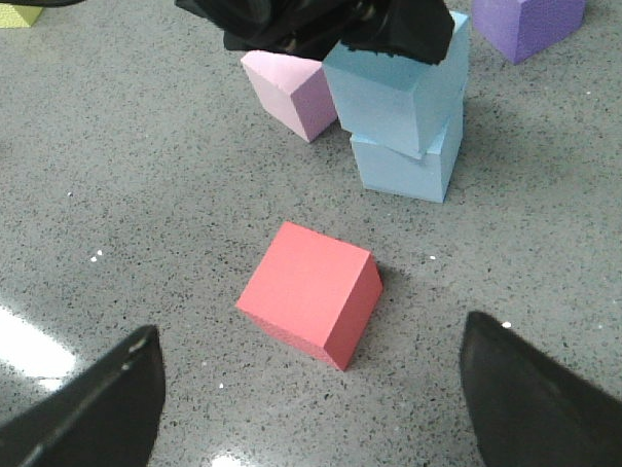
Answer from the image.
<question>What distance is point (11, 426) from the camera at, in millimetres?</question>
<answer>74</answer>
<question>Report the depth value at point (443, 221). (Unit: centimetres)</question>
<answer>35.7</answer>
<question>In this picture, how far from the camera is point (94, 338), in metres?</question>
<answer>0.384</answer>
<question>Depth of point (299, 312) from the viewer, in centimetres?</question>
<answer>28.8</answer>
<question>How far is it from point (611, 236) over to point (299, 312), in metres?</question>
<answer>0.204</answer>
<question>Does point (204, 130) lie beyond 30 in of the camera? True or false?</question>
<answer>false</answer>
